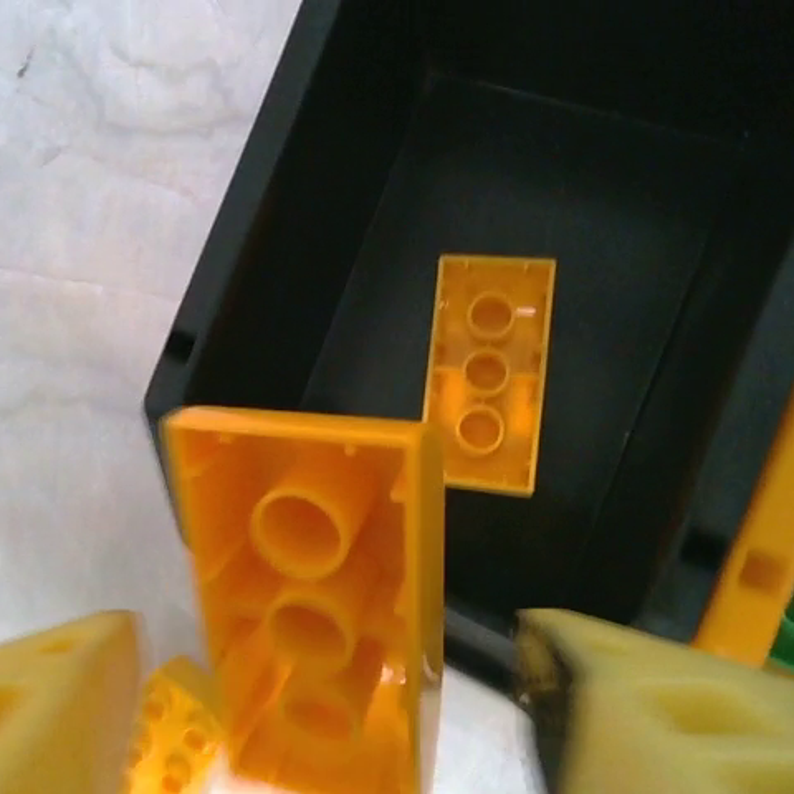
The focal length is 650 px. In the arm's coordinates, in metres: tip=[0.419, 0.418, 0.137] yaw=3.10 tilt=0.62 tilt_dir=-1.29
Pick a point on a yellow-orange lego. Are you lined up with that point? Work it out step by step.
Yellow-orange lego: pixel (487, 364)
Going straight down, the gripper lands at: (335, 638)
Error right in the image ≈ 0.025 m
Error up in the image ≈ 0.055 m
Image right, in the arm's axes = (cos(yaw), sin(yaw)) = (cos(3.10), sin(3.10)) = (-0.999, 0.042)
Image up, in the arm's axes = (-sin(yaw), cos(yaw)) = (-0.042, -0.999)
Move = error right · image right + error up · image up = 0.025 · (-0.999, 0.042) + 0.055 · (-0.042, -0.999) = (-0.027, -0.054) m
Target = tip + move = (0.419, 0.418) + (-0.027, -0.054) = (0.392, 0.364) m
Distance to move = √((-0.027)² + (-0.054)²) = 0.060 m
Lined up (within 0.02 m)? 0.060 ≥ 0.02, so no
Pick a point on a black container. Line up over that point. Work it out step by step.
Black container: pixel (652, 144)
Going straight down, the gripper lands at: (335, 638)
Error right in the image ≈ 0.077 m
Error up in the image ≈ 0.122 m
Image right, in the arm's axes = (cos(yaw), sin(yaw)) = (cos(3.10), sin(3.10)) = (-0.999, 0.042)
Image up, in the arm's axes = (-sin(yaw), cos(yaw)) = (-0.042, -0.999)
Move = error right · image right + error up · image up = 0.077 · (-0.999, 0.042) + 0.122 · (-0.042, -0.999) = (-0.082, -0.119) m
Target = tip + move = (0.419, 0.418) + (-0.082, -0.119) = (0.337, 0.299) m
Distance to move = √((-0.082)² + (-0.119)²) = 0.145 m
Already lined up (within 0.02 m)? 0.145 ≥ 0.02, so no
